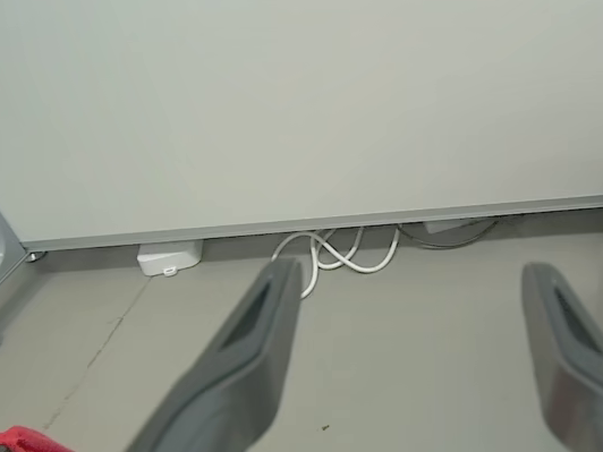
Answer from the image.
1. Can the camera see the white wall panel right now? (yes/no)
Yes
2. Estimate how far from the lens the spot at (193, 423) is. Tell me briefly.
Along the camera's viewing axis, the spot at (193, 423) is 7.5 cm out.
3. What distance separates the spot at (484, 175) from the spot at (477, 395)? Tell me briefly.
Straight-line distance, the spot at (484, 175) to the spot at (477, 395): 29.9 cm.
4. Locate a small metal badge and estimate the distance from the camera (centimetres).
I can't tell, because I don't see any small metal badge.
